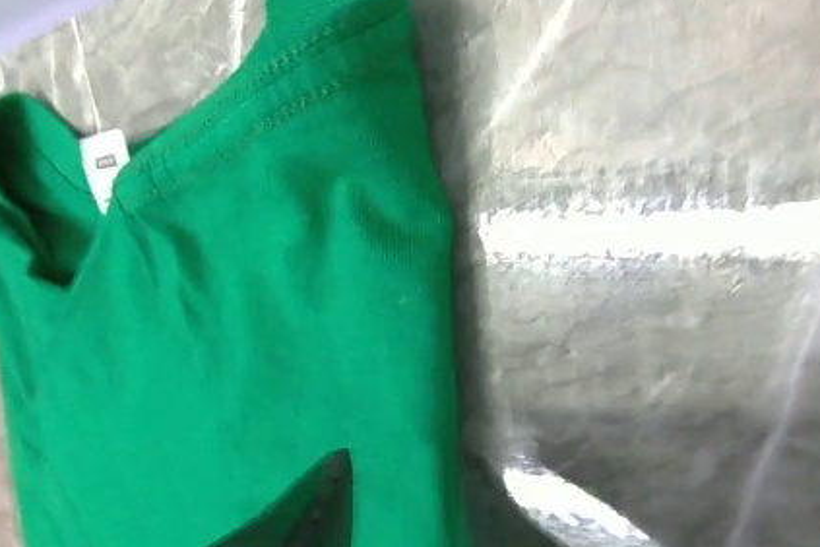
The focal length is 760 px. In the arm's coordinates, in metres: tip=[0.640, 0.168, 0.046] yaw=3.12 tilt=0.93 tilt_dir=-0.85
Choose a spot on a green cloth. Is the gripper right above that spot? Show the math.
Green cloth: pixel (218, 330)
Where the gripper would land: (440, 454)
Offset right in the picture ~ -0.071 m
Offset up in the picture ~ 0.018 m
Picture right, in the arm's axes = (cos(yaw), sin(yaw)) = (cos(3.12), sin(3.12)) = (-1.000, 0.022)
Picture up, in the arm's axes = (-sin(yaw), cos(yaw)) = (-0.022, -1.000)
Move = offset right * picture right + offset up * picture up = -0.071 * (-1.000, 0.022) + 0.018 * (-0.022, -1.000) = (0.071, -0.020) m
Target = tip + move = (0.640, 0.168) + (0.071, -0.020) = (0.711, 0.148) m
Length of the move = sqrt(0.071**2 + (-0.020)**2) = 0.074 m
Lined up (within 0.02 m)? 0.074 >= 0.02, so no
